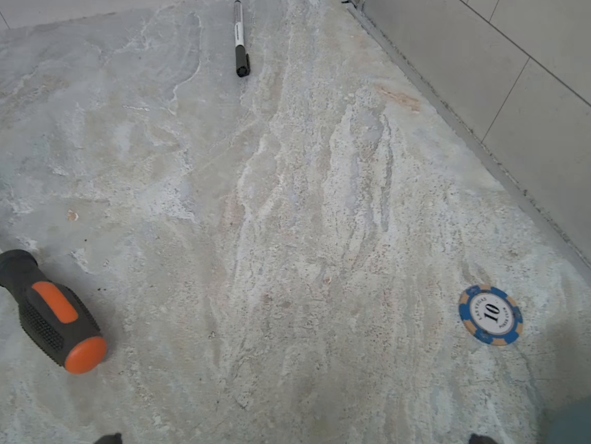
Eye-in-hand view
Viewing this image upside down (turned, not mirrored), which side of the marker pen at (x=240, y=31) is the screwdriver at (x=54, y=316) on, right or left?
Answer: right
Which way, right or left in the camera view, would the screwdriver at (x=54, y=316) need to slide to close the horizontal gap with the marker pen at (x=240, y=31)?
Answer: right
